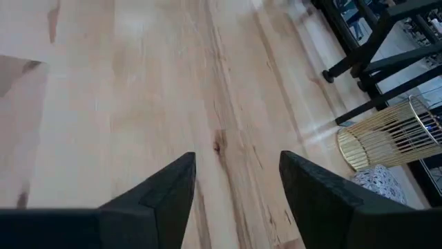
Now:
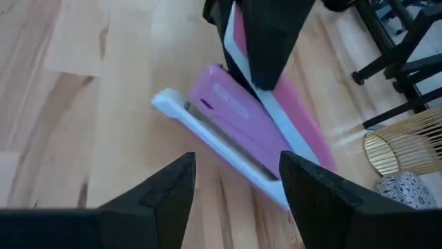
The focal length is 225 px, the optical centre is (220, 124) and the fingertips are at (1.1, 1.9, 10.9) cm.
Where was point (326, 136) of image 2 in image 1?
[302, 132]
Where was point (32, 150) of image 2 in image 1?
out of view
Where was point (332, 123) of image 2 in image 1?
[307, 119]
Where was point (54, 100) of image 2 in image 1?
out of view
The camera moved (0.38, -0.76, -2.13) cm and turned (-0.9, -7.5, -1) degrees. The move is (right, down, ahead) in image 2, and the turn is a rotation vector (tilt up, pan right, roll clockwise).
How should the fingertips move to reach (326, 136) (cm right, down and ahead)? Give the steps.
Same point in image 1: (302, 132)
Lens distortion: small
Without the rotation = (302, 132) rotated by (0.9, 7.5, 1) degrees = (337, 131)
Shift in x = 337 - 326 = 11 px
Pixels from centre = 337 - 220 = 117 px
Depth = (focal length * move right - pixels from centre * move ahead) / shift = (225 * 0.38 - 117 * (-2.13)) / 11 = (85.5 - (-249.21)) / 11 = 334.71 / 11 = 30.4 cm
Right of the camera: about 14.5 cm
Down from the camera: about 1.6 cm
Offset = (right, down, depth) - fingertips = (14.5, 1.6, 30.4) - (1.1, 1.9, 10.9) = (13.4, -0.3, 19.5) cm
Between the fingers? no
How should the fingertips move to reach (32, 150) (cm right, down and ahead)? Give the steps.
Same point in image 1: out of view, so can't triangulate
Estimated depth: about 15.7 cm
Right of the camera: about -13.3 cm
Down from the camera: about 1.8 cm
Offset = (right, down, depth) - fingertips = (-13.3, 1.8, 15.7) - (1.1, 1.9, 10.9) = (-14.4, -0.1, 4.8) cm
Between the fingers? no
